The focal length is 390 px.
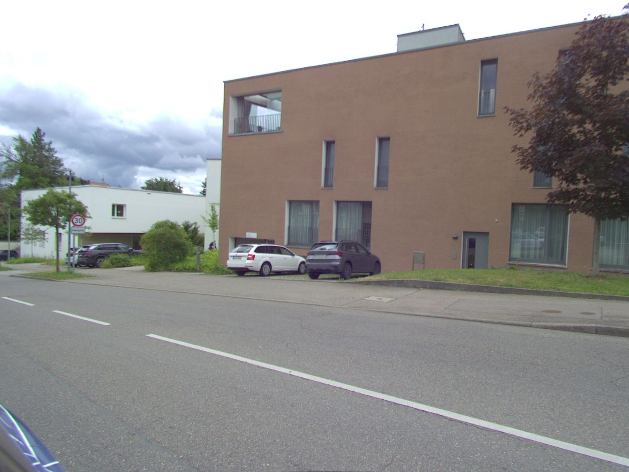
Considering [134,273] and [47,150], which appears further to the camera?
[47,150]

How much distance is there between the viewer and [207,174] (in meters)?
37.1

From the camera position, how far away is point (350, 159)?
20723mm

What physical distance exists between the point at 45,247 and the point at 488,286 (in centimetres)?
5358

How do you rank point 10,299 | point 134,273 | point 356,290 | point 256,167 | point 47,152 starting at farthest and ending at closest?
point 47,152 → point 134,273 → point 256,167 → point 10,299 → point 356,290

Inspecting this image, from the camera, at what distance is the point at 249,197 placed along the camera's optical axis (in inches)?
944

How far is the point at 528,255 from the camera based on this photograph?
675 inches

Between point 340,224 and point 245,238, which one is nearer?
point 340,224

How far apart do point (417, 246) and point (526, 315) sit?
10.7m

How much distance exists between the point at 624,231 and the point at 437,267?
755 cm

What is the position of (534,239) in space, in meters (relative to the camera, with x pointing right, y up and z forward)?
(9.79, -0.15, 17.04)

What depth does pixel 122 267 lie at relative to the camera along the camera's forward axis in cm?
2733

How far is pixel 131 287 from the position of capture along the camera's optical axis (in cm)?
1767

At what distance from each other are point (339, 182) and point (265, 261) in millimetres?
6183

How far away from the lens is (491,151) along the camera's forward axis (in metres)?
17.3

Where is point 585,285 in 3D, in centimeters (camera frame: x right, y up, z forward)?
(755, -133, 1064)

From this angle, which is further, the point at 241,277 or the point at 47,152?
the point at 47,152

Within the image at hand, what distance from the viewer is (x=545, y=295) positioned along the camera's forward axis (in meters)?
9.71

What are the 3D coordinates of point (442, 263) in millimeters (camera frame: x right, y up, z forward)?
(6110, -1281, 18380)

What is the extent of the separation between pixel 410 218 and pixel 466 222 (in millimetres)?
2646

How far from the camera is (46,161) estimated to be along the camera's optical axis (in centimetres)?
7230

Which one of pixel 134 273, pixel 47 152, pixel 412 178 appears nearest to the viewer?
pixel 412 178

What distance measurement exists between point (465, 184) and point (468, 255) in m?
3.19
